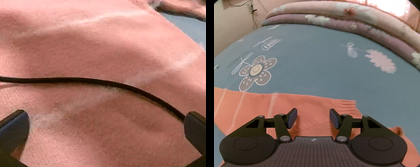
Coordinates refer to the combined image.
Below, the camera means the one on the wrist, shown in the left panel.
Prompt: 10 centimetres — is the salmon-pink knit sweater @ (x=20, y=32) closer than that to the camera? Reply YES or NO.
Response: NO

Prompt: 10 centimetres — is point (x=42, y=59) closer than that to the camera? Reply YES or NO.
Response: NO

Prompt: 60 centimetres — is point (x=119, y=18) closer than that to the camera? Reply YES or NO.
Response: YES

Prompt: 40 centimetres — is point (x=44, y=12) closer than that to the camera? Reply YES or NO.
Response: YES

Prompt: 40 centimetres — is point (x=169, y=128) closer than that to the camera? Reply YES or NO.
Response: YES

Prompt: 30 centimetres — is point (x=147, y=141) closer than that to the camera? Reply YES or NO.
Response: YES

